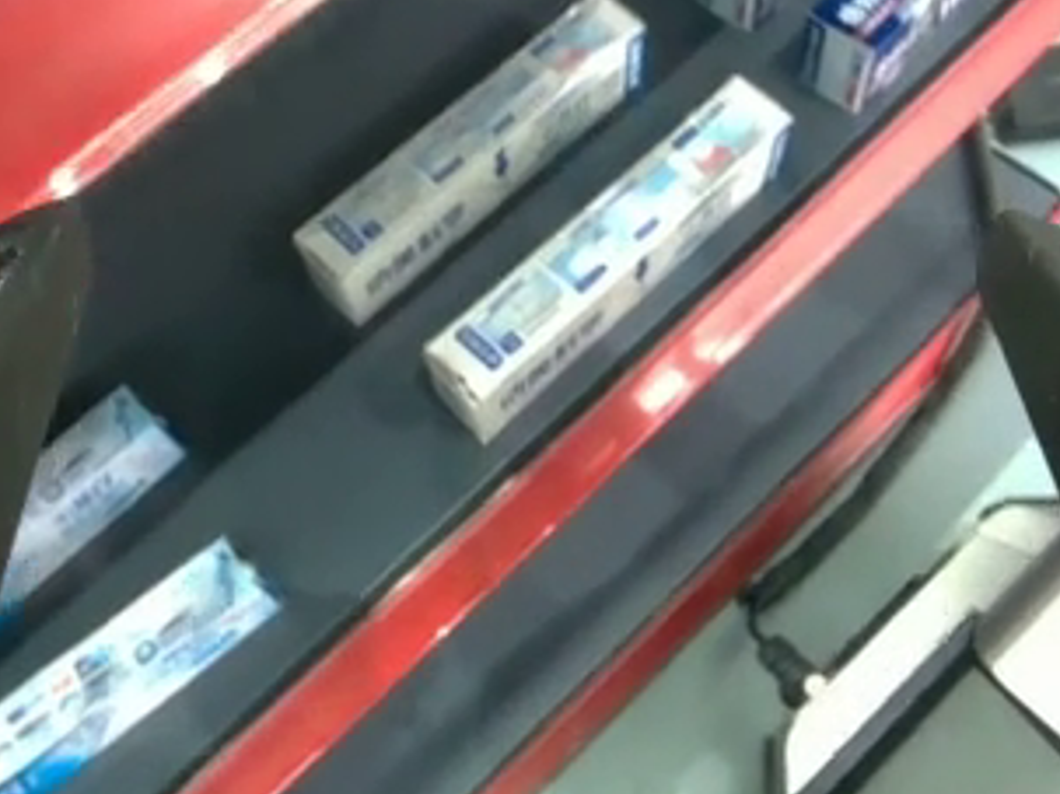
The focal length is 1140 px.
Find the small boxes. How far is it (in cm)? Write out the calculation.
Location: (617, 250)
Edge pixels: (449, 401), (779, 104)
Span in pixels = √((779 − 449)² + (401 − 104)²) = 444 px
Actual span ≈ 23.4 cm
Distance = focal length × actual span / span in pixels = 1140 × 23.4 / 444 = 60.1 cm
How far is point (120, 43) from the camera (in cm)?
19.9
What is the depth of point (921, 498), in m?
1.065
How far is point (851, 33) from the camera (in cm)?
61.2
